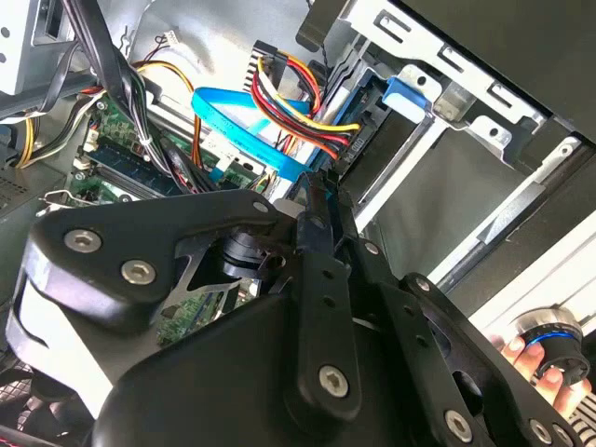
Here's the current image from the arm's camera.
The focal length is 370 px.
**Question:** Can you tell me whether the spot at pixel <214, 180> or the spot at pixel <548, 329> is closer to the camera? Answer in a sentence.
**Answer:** Of the spot at pixel <214, 180> and the spot at pixel <548, 329>, the lower depth value goes to the spot at pixel <214, 180>.

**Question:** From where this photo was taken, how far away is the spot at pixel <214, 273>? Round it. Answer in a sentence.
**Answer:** In camera coordinates, the spot at pixel <214, 273> has a depth of 0.11 m.

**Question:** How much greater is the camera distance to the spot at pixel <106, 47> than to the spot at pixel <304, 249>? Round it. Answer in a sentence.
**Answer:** Depth-wise, the spot at pixel <106, 47> exceeds the spot at pixel <304, 249> by 0.07 m.

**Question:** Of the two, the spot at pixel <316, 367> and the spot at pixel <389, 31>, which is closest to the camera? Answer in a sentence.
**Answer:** Weighing the spot at pixel <316, 367> against the spot at pixel <389, 31> for camera distance, the nearer is the spot at pixel <316, 367>.

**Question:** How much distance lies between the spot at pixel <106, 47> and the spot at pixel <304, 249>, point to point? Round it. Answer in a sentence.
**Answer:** The distance separating the spot at pixel <106, 47> and the spot at pixel <304, 249> is roughly 0.15 m.

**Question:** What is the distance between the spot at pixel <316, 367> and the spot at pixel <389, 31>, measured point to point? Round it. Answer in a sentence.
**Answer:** The spot at pixel <316, 367> and the spot at pixel <389, 31> are 0.11 m apart.

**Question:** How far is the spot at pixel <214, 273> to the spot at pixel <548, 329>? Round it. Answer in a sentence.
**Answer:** As the crow flies, the spot at pixel <214, 273> to the spot at pixel <548, 329> is 0.39 m.

